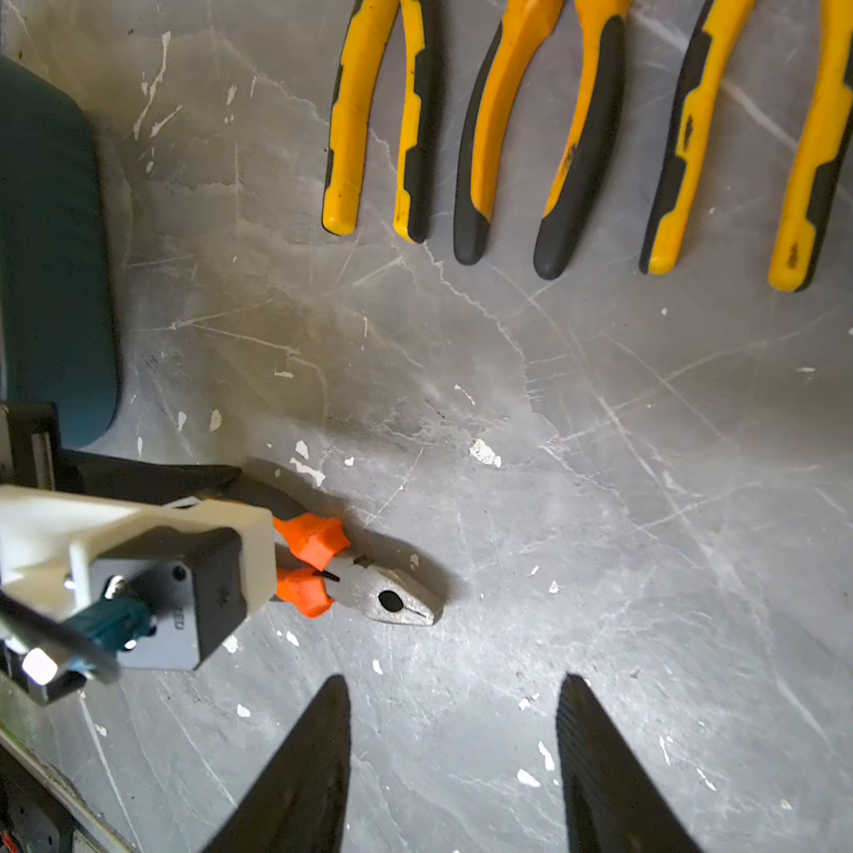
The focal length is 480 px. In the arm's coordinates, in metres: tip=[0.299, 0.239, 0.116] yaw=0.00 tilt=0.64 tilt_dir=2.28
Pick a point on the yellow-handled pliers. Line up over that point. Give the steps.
Yellow-handled pliers: at (692, 140)
Going straight down, the gripper lands at: (564, 567)
Error right in the picture ≈ 0.045 m
Error up in the picture ≈ 0.137 m
Picture right, in the arm's axes = (cos(yaw), sin(yaw)) = (cos(0.00), sin(0.00)) = (1.000, 0.000)
Picture up, in the arm's axes = (-sin(yaw), cos(yaw)) = (0.000, 1.000)
Move = error right × picture right + error up × picture up = 0.045 × (1.000, 0.000) + 0.137 × (0.000, 1.000) = (0.045, 0.137) m
New position = tip + move = (0.299, 0.239) + (0.045, 0.137) = (0.344, 0.376) m
Length of the move = √(0.045² + 0.137²) = 0.144 m
Lined up to begin with (within 0.02 m)? 0.144 ≥ 0.02, so no
